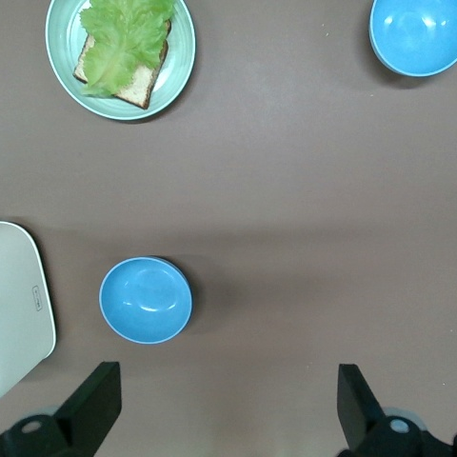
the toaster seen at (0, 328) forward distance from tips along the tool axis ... 30.0 cm
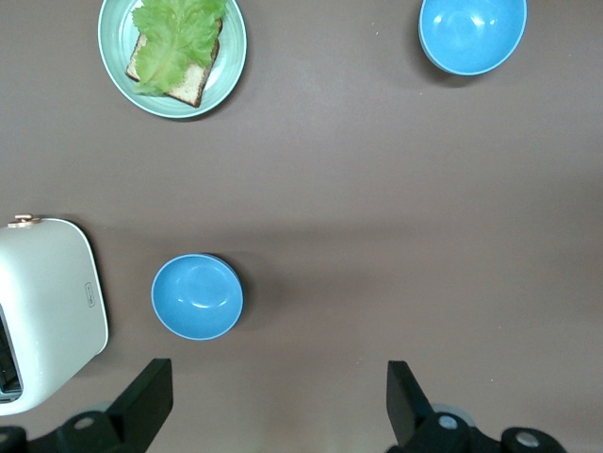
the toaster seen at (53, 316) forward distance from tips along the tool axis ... 30.1 cm
